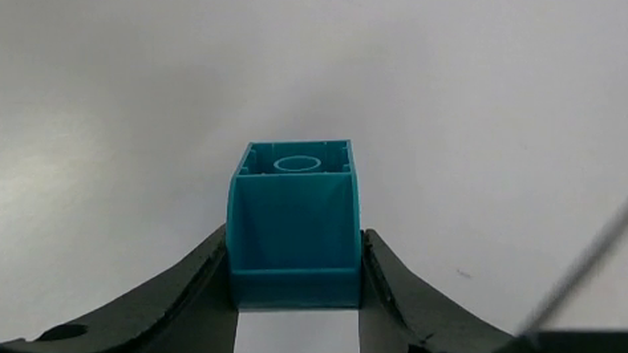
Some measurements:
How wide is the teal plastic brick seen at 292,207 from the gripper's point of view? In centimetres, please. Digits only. 3.1
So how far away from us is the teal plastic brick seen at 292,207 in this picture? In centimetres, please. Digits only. 12.4
